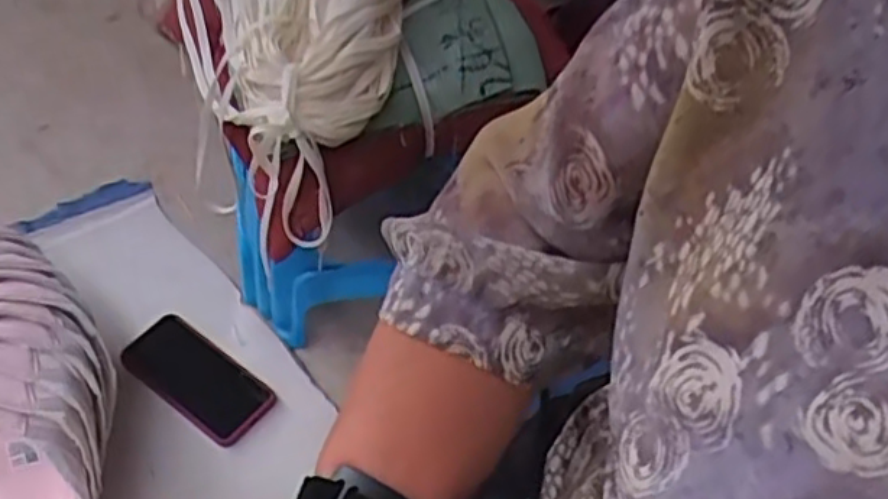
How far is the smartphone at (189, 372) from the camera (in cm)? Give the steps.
Opposite edges: (142, 333), (254, 425)
Actual size across the view ~ 15.5 cm
Size in pixels = sqrt((254 - 142)**2 + (425 - 333)**2) = 145 px
Focal length ~ 840 px
Depth = focal length * actual size / size in pixels = 840 * 15.5 / 145 = 89.8 cm
